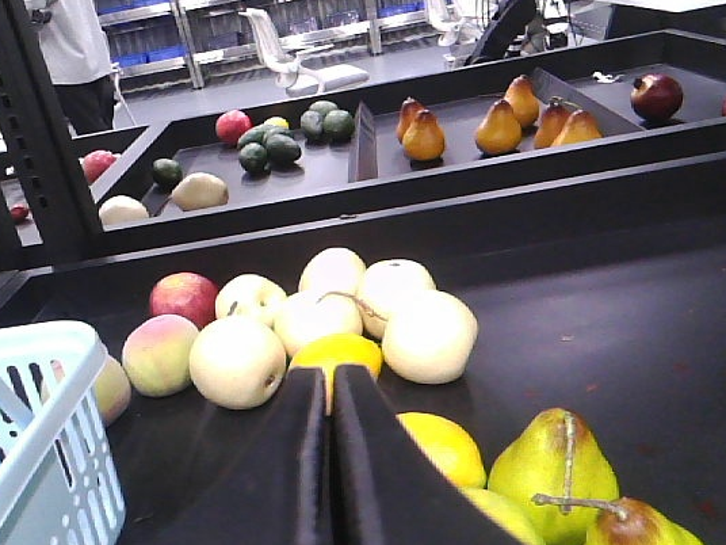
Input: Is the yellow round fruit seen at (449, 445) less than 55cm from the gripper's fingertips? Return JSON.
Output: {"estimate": true}
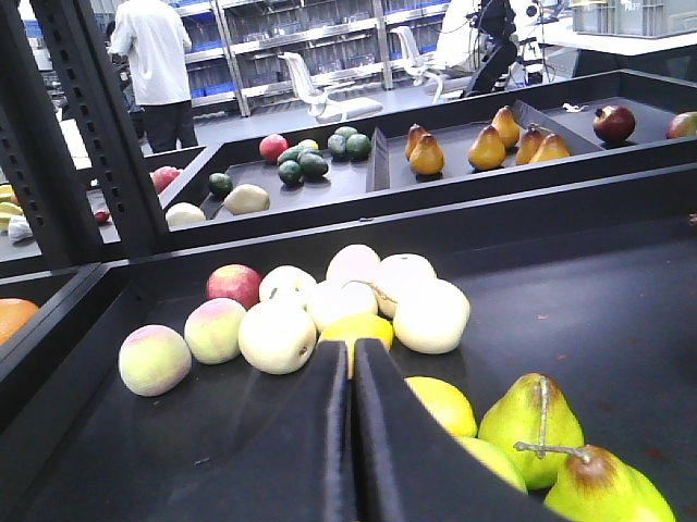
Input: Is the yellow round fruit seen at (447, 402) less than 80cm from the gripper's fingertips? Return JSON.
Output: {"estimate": true}
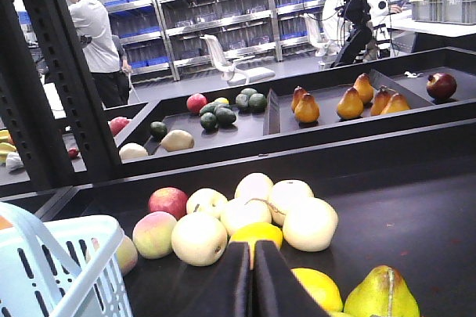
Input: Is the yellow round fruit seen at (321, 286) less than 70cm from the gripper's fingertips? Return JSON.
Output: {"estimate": true}
